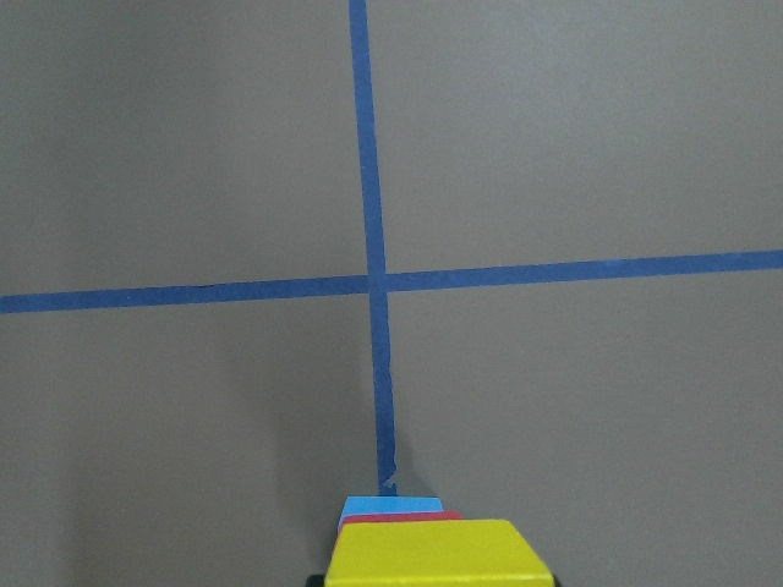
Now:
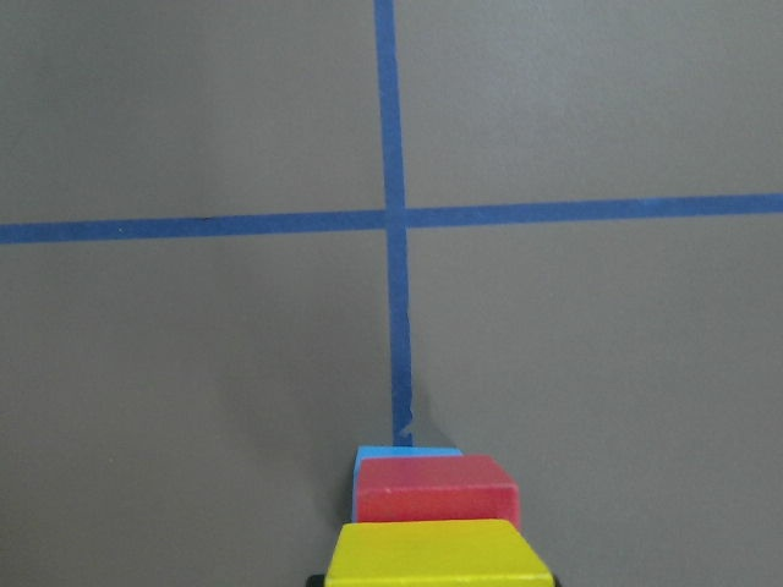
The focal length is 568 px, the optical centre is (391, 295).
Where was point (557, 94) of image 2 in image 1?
[524, 165]
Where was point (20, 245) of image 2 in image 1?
[37, 313]
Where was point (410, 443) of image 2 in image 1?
[394, 492]
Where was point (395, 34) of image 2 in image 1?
[375, 114]
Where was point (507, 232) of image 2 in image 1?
[480, 294]
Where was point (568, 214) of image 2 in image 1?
[536, 276]
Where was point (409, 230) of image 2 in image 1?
[389, 293]
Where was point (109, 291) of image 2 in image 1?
[118, 354]
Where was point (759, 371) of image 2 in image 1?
[719, 421]
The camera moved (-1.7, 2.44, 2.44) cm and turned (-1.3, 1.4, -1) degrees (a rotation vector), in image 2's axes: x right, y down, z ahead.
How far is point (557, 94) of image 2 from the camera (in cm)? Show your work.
Match in image 1: (524, 165)
Lens distortion: small
With the camera's turn undone = (524, 165) rotated by (1.3, -1.4, 1) degrees = (512, 154)
Disparity in y = 154 − 94 = 60 px
Pixels from centre = 154 − 295 = -141 px
Depth = (focal length × move down − pixels from centre × move ahead) ÷ disparity = (568 × 2.44 − (-141) × 2.44) ÷ 60 = (1385.92 − (-344.04)) ÷ 60 = 1729.96 ÷ 60 = 28.8 cm
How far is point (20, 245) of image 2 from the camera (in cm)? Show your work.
Match in image 1: (37, 313)
Lens distortion: small
With the camera's turn undone = (37, 313) rotated by (1.3, -1.4, 1) degrees = (17, 294)
Disparity in y = 294 − 245 = 49 px
Pixels from centre = 294 − 295 = -1 px
Depth = (focal length × move down − pixels from centre × move ahead) ÷ disparity = (568 × 2.44 − (-1) × 2.44) ÷ 49 = (1385.92 − (-2.44)) ÷ 49 = 1388.36 ÷ 49 = 28.3 cm
